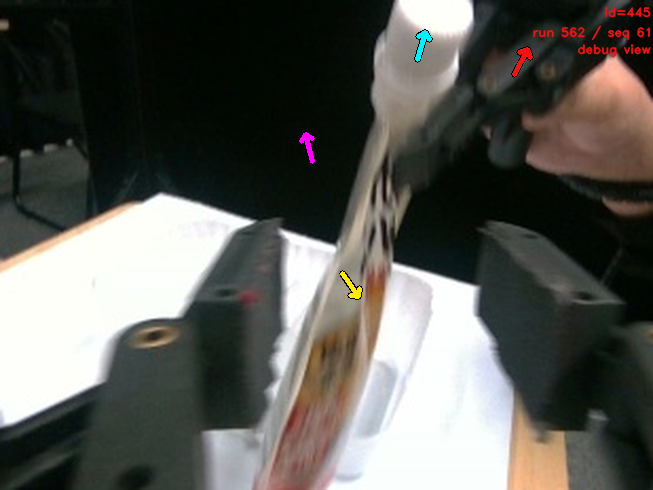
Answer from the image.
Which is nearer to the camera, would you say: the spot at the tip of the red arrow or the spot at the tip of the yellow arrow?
spot at the tip of the yellow arrow
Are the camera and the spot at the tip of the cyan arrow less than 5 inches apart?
no
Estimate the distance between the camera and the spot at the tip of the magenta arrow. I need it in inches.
41.4
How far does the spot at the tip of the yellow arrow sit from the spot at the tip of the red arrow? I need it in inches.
4.9
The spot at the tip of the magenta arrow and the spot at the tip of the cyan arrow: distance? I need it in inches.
36.0
